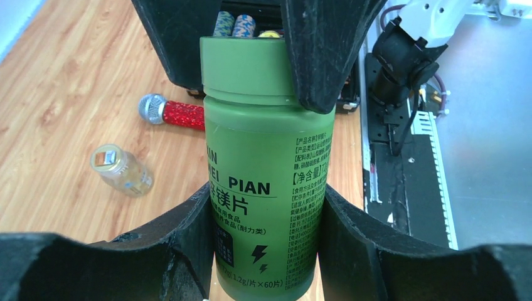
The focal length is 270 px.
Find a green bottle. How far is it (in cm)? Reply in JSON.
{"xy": [268, 137], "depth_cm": 8.3}
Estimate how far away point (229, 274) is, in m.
0.113
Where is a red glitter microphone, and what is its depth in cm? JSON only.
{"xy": [159, 111], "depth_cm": 43.7}
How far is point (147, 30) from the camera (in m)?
0.100
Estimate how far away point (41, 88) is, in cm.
50.8
